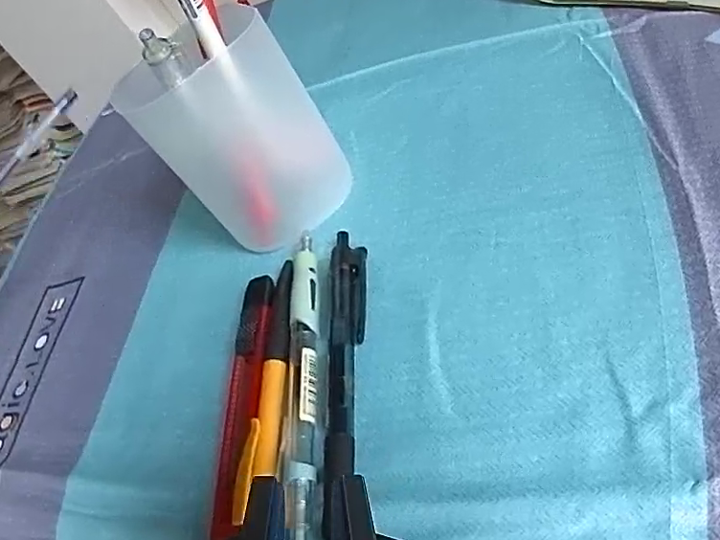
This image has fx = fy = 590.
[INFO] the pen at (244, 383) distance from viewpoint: 22.9 cm
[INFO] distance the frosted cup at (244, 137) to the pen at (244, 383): 9.8 cm
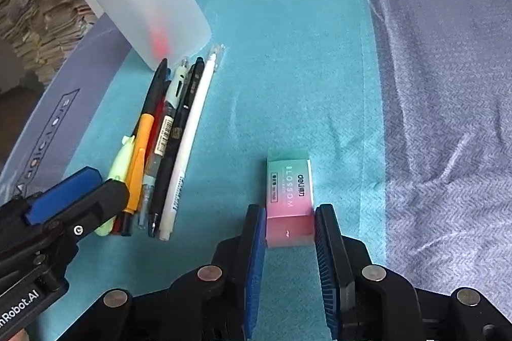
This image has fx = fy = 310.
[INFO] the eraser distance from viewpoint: 12.7 cm
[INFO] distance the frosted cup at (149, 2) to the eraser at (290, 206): 18.4 cm
